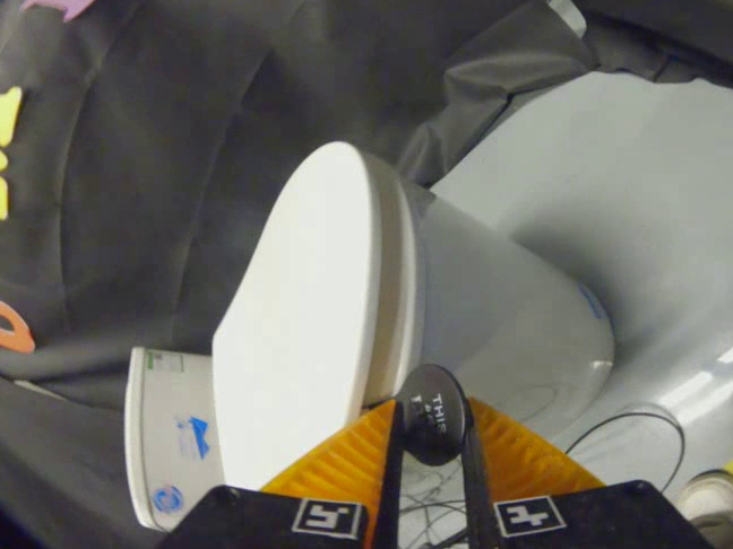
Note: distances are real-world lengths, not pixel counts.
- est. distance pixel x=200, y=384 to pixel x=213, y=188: 590 millimetres
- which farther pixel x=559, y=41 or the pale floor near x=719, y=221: pixel x=559, y=41
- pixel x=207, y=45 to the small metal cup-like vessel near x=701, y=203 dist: can't see any small metal cup-like vessel
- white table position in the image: no white table visible
